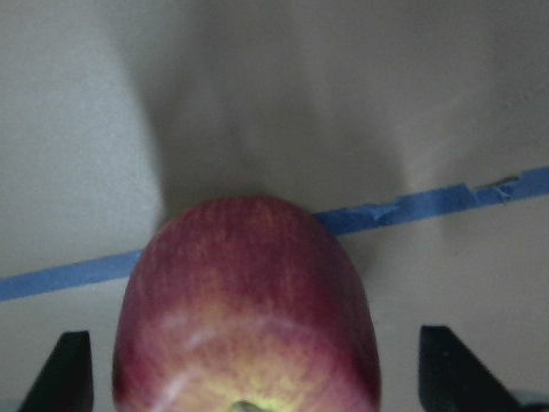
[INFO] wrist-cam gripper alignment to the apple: Left by 0 cm, up by 2 cm.
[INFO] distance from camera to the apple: 12 cm.
